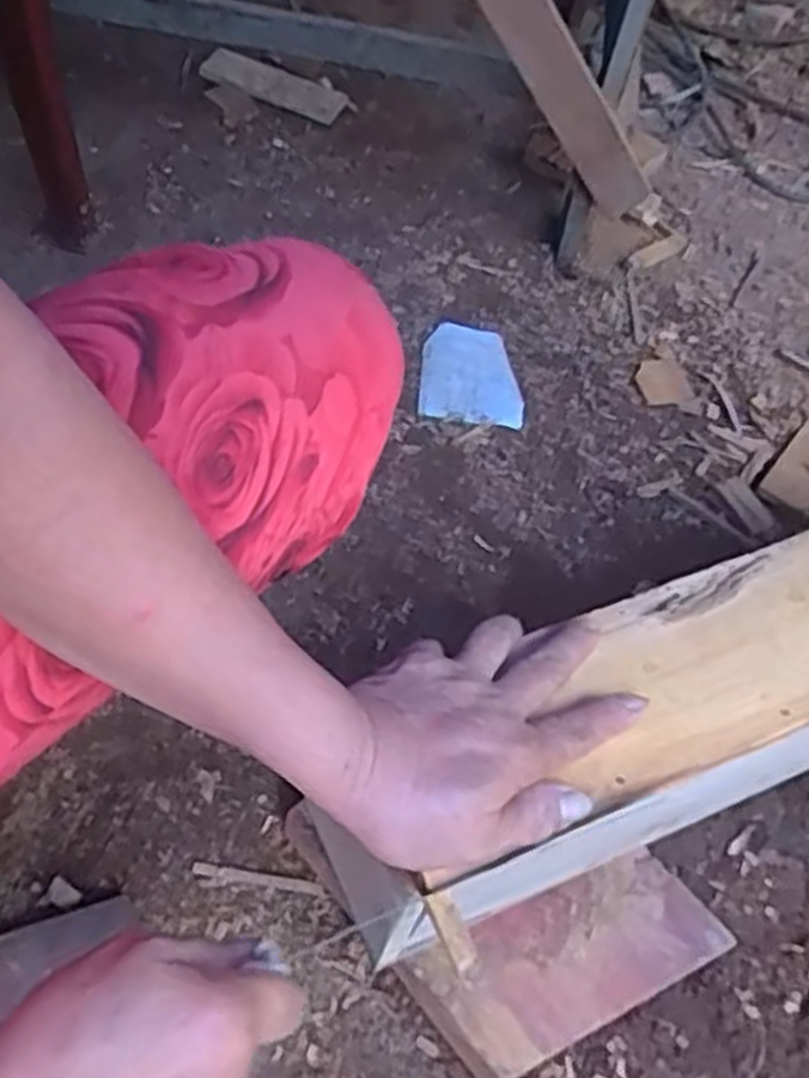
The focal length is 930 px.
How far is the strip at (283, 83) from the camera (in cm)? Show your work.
Edges: (206, 57), (344, 110)
Actual size ≈ 17.5 cm
Size in the image = √((344 − 206)² + (110 − 57)²) = 148 px
Depth = focal length × actual size / size in the image = 930 × 17.5 / 148 = 110.0 cm
